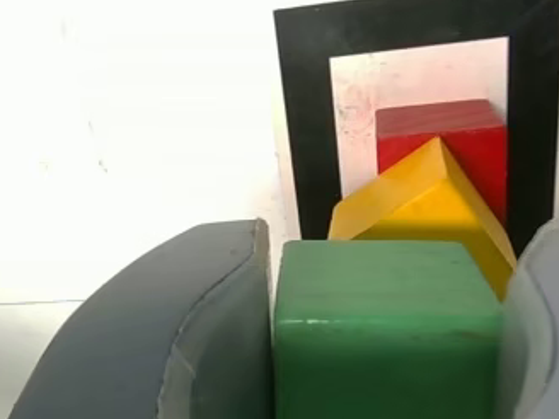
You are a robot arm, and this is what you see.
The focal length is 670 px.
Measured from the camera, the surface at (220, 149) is 26 cm away.
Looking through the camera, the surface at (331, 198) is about 26 cm away.
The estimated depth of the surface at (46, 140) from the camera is 27 cm.
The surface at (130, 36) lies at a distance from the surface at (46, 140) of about 6 cm.
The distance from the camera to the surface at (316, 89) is 25 cm.
